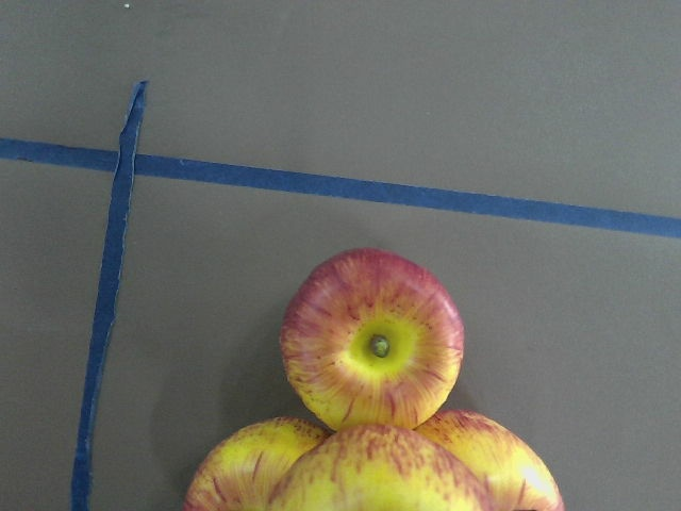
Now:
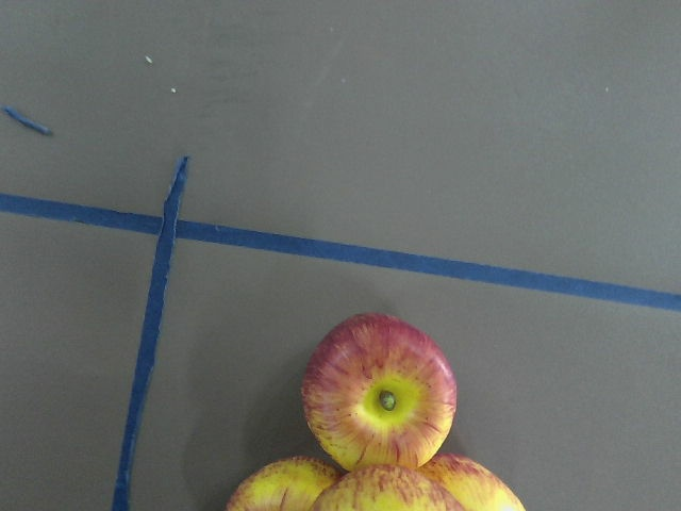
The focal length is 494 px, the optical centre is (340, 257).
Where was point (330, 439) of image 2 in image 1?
[310, 392]
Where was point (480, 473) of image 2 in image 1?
[494, 429]
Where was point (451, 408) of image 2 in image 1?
[457, 353]
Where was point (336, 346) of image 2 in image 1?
[316, 283]
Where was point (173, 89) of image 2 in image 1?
[127, 4]
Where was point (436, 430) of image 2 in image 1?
[440, 379]
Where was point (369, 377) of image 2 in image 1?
[357, 318]
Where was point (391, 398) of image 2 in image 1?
[383, 343]
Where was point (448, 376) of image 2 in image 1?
[453, 315]
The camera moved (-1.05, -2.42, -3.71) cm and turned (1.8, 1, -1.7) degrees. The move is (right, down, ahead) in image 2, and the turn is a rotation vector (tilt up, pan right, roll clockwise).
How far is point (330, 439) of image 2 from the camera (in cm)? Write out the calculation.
Same point in image 1: (310, 392)
Lens distortion: small
Without the rotation = (310, 392) rotated by (-1.8, -1, 1.7) degrees = (297, 408)
Parallax in x = 297 - 330 = -33 px
Pixels from centre = 297 - 340 = -43 px
Depth = (focal length * move right - pixels from centre * move ahead) / parallax = (494 * (-1.05) - (-43) * (-3.71)) / (-33) = (-518.7 - 159.53) / (-33) = -678.23 / (-33) = 20.6 cm
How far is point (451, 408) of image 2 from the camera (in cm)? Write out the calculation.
Same point in image 1: (457, 353)
Lens distortion: small
Without the rotation = (457, 353) rotated by (-1.8, -1, 1.7) degrees = (446, 372)
Parallax in y = 372 - 408 = -36 px
Pixels from centre = 372 - 257 = 115 px
Depth = (focal length * move down - pixels from centre * move ahead) / parallax = (494 * (-2.42) - 115 * (-3.71)) / (-36) = (-1195.48 - (-426.65)) / (-36) = -768.83 / (-36) = 21.4 cm
